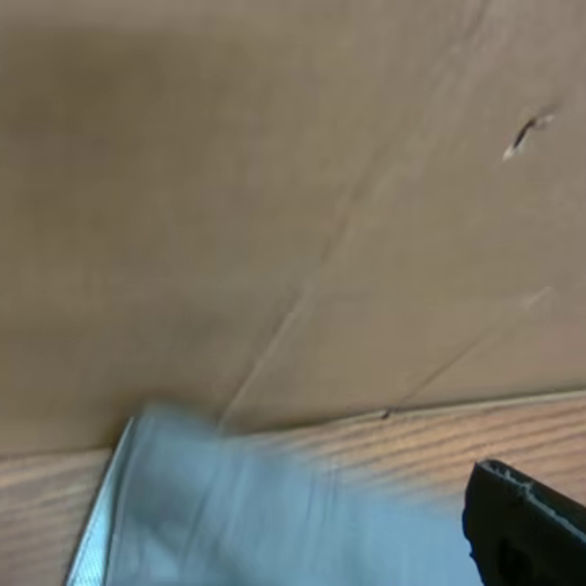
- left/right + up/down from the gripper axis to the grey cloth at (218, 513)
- Right by 0.1 cm / down by 17.8 cm
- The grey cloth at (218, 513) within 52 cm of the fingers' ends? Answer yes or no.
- Yes
